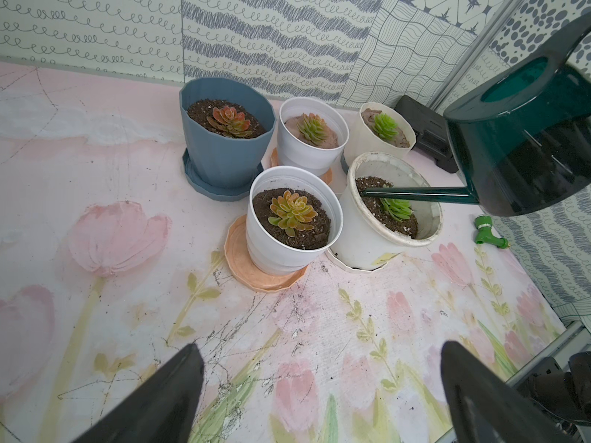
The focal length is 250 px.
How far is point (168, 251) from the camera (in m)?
0.352
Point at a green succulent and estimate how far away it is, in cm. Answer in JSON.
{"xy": [396, 207], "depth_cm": 40.1}
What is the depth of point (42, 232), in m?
0.307
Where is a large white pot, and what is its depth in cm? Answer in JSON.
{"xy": [363, 237], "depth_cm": 36.8}
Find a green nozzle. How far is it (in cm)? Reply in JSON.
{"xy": [486, 230], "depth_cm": 64.7}
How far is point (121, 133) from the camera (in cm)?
42.0
